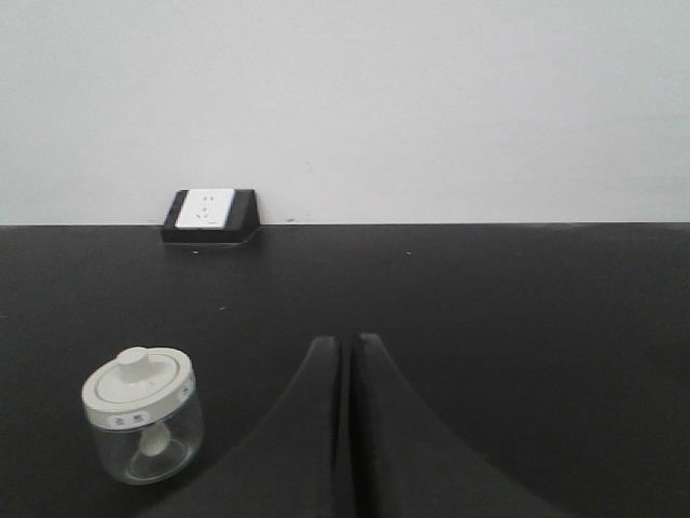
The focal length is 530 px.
- Camera distance of point [524, 18]?
- 772 millimetres
- What is the depth value of point [540, 163]?
- 855 millimetres
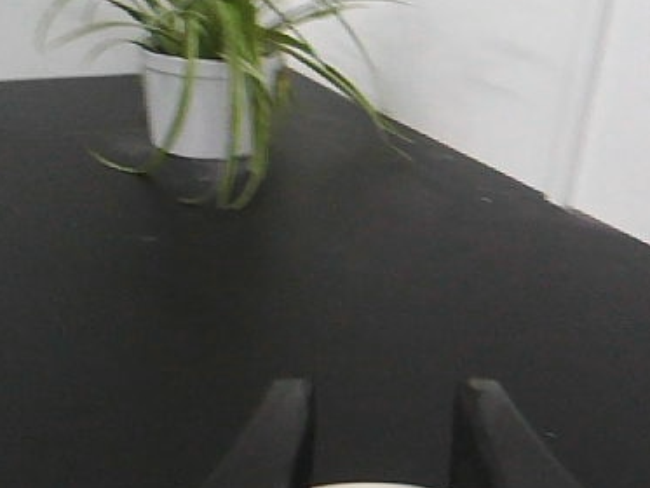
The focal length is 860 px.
- Camera distance of point [77, 122]?
- 1179 millimetres
- What is the depth value of point [347, 161]?
- 1103 millimetres
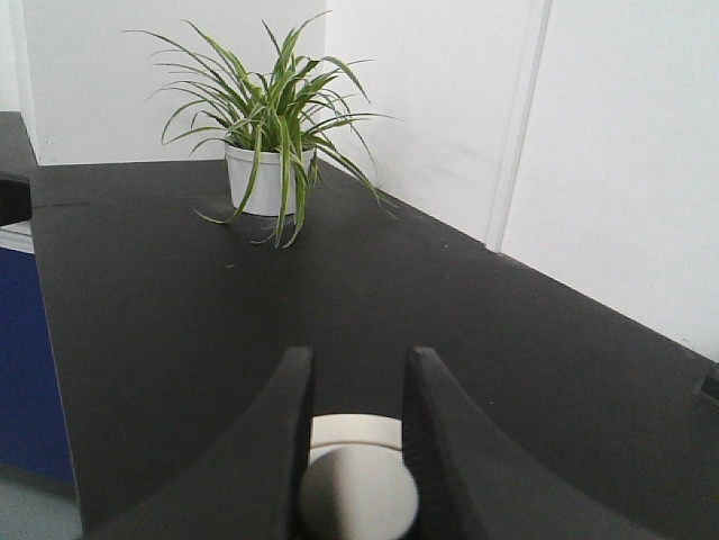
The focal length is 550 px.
- Camera distance of point [436, 153]?
- 1157 millimetres
- What is the depth value of point [502, 501]?
- 72 millimetres
